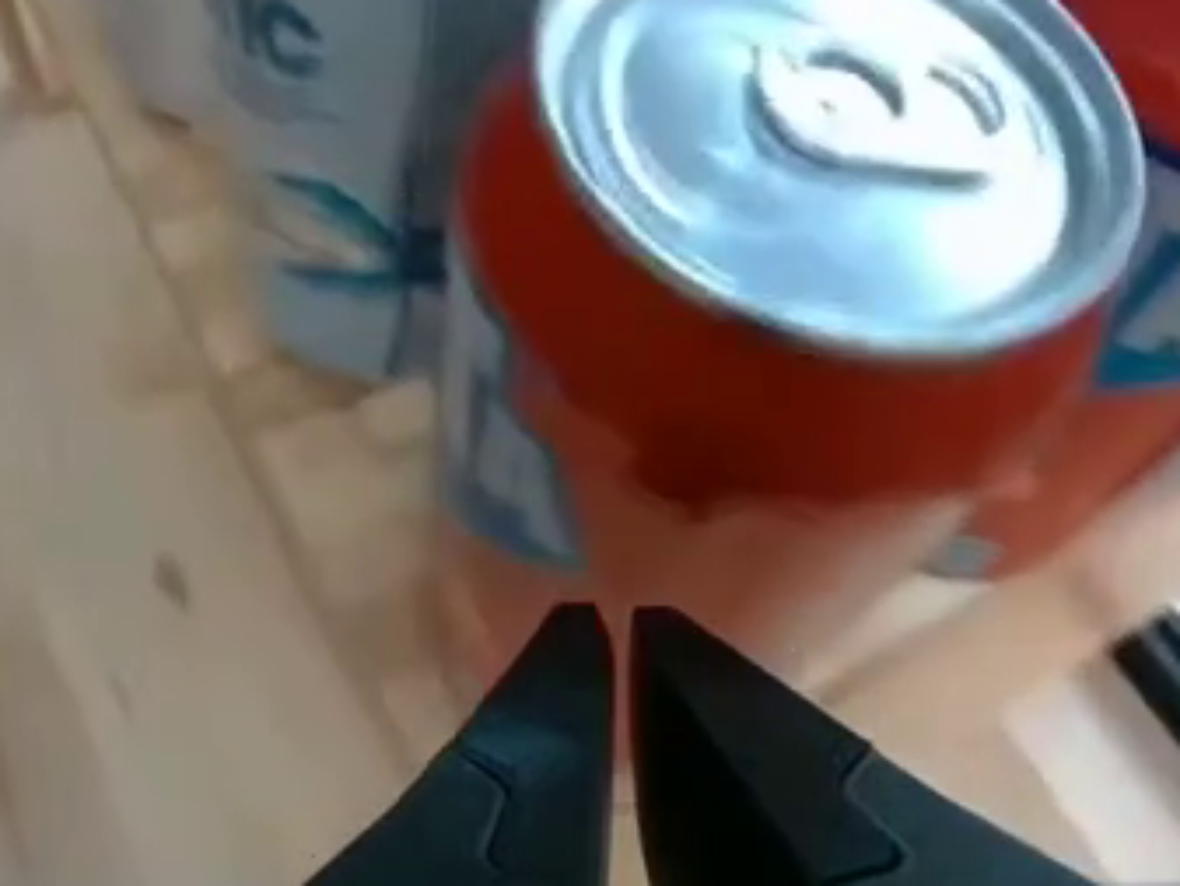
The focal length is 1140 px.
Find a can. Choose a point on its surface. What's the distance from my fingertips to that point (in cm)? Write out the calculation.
Where the fingertips would meet: pixel (641, 663), depth ≈ 10.9 cm
Can: pixel (807, 176), depth ≈ 9.5 cm
Ahead = object depth − fingertip depth = 9.5 − 10.9 = -1.4 cm
Right of the fingertips ≈ 1.2 cm
Down from the fingertips ≈ -4.3 cm
Distance = √(ahead² + right² + down²) = √((-1.4)² + 1.2² + (-4.3)²) = 4.7 cm
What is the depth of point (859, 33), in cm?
10.2
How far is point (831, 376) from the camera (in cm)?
9.1
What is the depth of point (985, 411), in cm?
9.6
